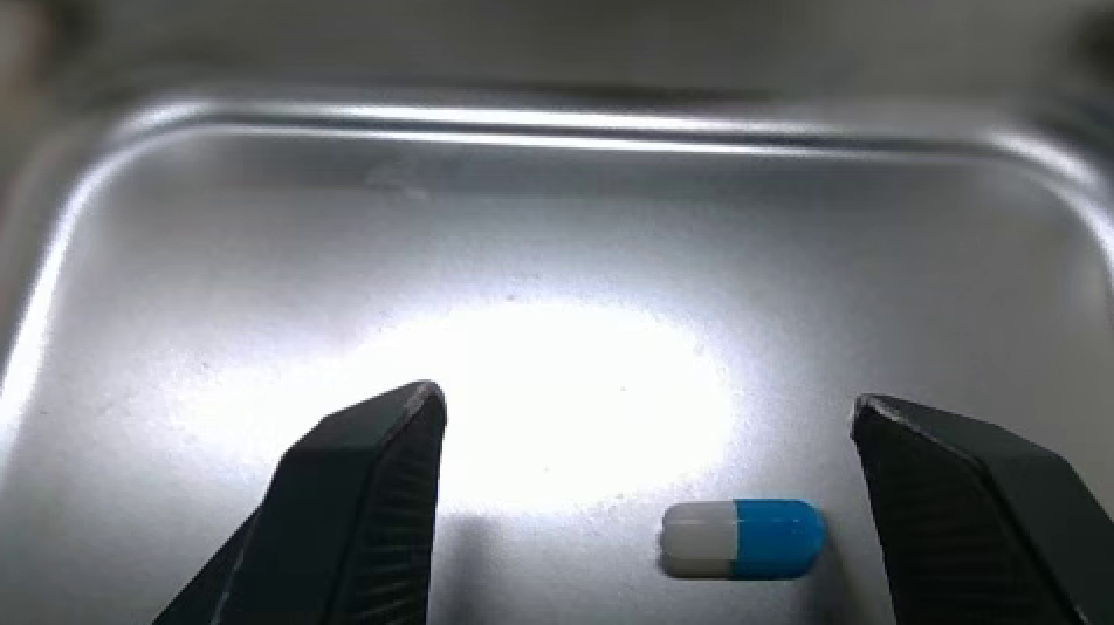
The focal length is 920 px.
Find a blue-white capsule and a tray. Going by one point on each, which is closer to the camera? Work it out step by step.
Blue-white capsule: at (712, 537), depth ≈ 11.6 cm
Tray: at (670, 174), depth ≈ 14.1 cm
Depths: 11.6 < 14.1
Closer: blue-white capsule
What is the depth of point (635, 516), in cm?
11.9
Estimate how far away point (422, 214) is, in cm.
14.0
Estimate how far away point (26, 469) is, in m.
0.121
